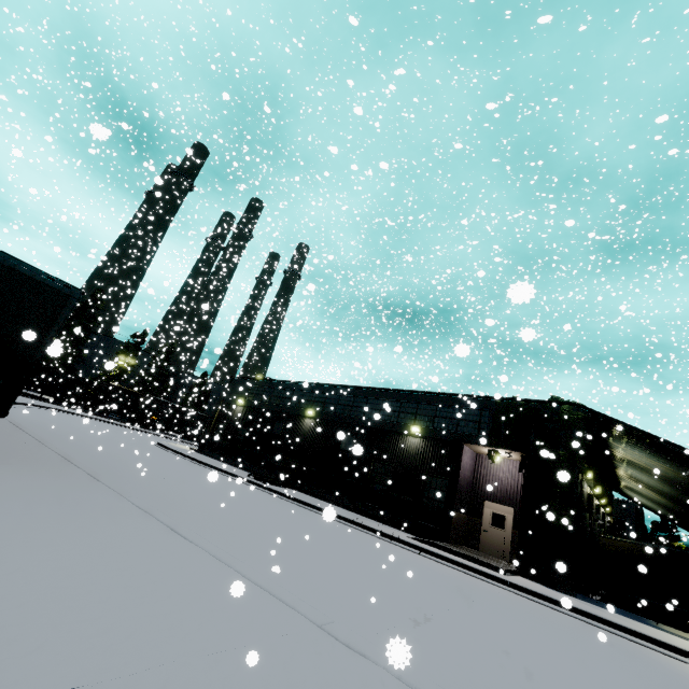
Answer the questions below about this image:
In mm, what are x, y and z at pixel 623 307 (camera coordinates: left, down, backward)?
(-8071, -1073, -9953)

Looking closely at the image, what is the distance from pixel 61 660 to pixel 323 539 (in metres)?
9.60

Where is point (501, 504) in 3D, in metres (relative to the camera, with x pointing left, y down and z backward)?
(-8.22, 8.39, -18.08)

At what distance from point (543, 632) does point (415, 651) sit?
5347 mm

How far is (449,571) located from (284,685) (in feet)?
38.7

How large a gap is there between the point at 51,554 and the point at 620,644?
13186 millimetres

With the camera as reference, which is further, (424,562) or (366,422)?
(366,422)

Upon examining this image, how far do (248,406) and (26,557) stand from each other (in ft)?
95.1

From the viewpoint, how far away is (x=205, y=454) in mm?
32312

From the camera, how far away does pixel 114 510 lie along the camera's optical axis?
20.1ft

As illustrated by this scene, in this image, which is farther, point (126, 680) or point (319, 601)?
point (319, 601)

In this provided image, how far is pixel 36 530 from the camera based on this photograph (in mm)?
4270

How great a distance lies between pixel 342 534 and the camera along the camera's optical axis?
520 inches

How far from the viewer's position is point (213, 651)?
9.64 ft

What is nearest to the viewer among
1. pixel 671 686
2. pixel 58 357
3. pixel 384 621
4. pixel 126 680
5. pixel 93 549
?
pixel 126 680

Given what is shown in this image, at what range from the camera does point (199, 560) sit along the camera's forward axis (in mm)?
4965

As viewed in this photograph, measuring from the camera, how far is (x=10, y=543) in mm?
3730

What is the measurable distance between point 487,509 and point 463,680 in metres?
16.1

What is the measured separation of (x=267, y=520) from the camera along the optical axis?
37.0 feet

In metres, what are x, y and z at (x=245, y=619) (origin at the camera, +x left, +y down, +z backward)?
(1.04, 2.92, -3.65)

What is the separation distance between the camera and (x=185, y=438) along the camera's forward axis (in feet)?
208

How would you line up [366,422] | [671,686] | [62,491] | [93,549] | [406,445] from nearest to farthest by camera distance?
[93,549], [62,491], [671,686], [406,445], [366,422]

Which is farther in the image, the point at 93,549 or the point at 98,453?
the point at 98,453
